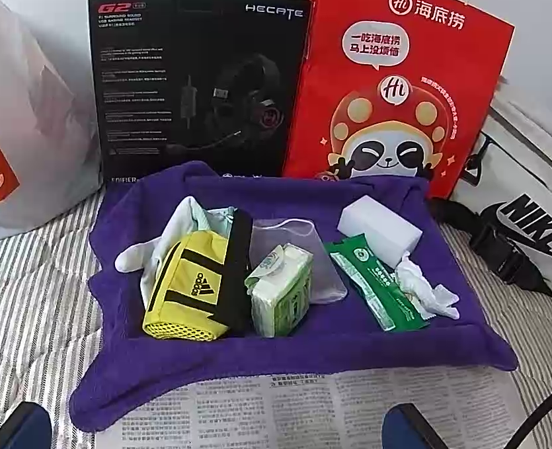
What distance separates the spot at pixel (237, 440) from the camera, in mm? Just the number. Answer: 263
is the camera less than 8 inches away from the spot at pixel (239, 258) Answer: Nope
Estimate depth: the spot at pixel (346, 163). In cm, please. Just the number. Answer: 46.1
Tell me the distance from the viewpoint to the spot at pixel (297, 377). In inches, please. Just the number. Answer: 12.3
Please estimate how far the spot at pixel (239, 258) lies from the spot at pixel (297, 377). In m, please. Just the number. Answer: 0.111
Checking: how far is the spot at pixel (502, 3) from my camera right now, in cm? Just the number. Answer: 43.9
